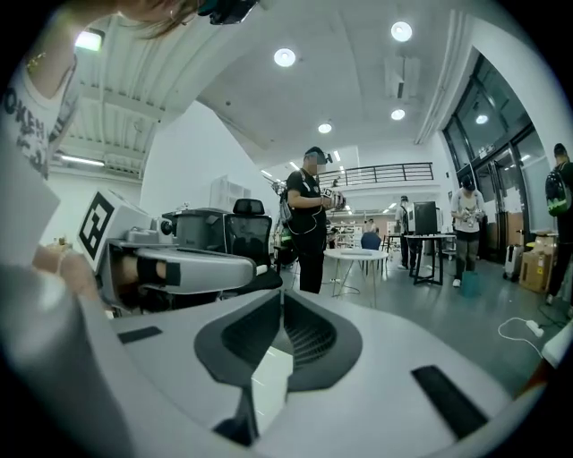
dist the point at 295,241 to the round table at 355,257 = 0.50 m
depth reading for the round table at 355,257 = 0.82 m
camera-to-point at 348,173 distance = 5.29 m
camera depth of the point at 210,274 = 0.09 m
distance from camera to the point at 200,231 = 1.20 m
z offset the point at 230,143 from the point at 180,224 = 1.87 m
the point at 219,234 depth estimate = 1.35 m
the point at 295,241 distance to camera = 1.13 m
